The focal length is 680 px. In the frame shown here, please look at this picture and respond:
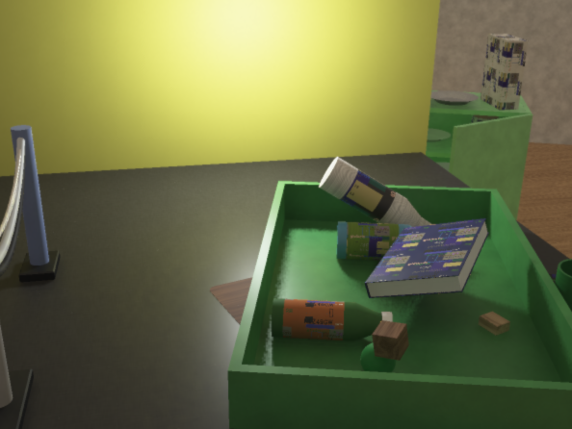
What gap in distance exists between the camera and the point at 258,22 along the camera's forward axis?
4.896 feet

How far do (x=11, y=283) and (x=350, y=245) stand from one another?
529mm

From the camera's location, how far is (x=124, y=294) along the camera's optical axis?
1.006 m

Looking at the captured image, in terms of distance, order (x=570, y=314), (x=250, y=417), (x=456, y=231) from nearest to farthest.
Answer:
(x=250, y=417) < (x=570, y=314) < (x=456, y=231)

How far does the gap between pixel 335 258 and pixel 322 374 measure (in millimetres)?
433

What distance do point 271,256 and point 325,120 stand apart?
2.192 ft

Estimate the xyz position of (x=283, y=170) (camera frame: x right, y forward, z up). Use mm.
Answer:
(-6, 1552, 101)

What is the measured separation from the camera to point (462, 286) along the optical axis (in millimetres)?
867

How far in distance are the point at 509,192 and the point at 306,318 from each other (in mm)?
1367

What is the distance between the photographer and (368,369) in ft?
2.629

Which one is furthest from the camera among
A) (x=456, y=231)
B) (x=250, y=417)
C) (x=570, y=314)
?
(x=456, y=231)

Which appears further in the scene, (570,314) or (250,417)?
(570,314)

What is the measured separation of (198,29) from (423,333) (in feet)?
2.877

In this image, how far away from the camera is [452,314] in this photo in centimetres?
95.9

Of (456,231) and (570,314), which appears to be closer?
(570,314)

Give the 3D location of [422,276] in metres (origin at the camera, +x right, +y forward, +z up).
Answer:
(0.178, 0.880, -0.081)

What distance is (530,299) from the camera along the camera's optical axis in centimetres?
95.8

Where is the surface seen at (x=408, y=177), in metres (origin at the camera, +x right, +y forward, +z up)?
(0.276, 1.518, 0.083)

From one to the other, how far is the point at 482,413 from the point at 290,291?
1.250 feet

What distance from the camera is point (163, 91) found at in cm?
150.2

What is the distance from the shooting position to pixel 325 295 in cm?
100.4

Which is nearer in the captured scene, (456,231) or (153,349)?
(153,349)

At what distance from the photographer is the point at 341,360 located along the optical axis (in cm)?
85.1
